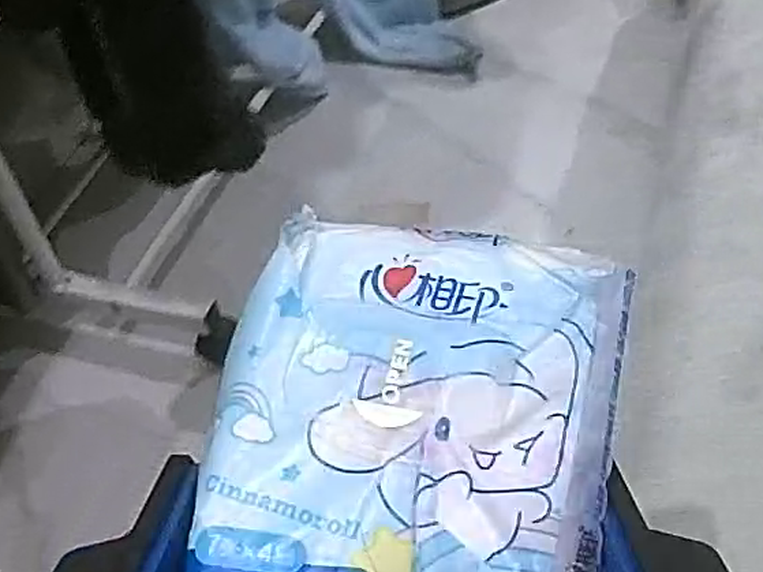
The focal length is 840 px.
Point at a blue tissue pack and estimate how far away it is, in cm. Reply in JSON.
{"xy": [411, 463], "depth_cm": 10.2}
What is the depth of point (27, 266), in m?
0.824
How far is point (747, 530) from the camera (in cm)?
20.0
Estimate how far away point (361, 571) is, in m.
0.095
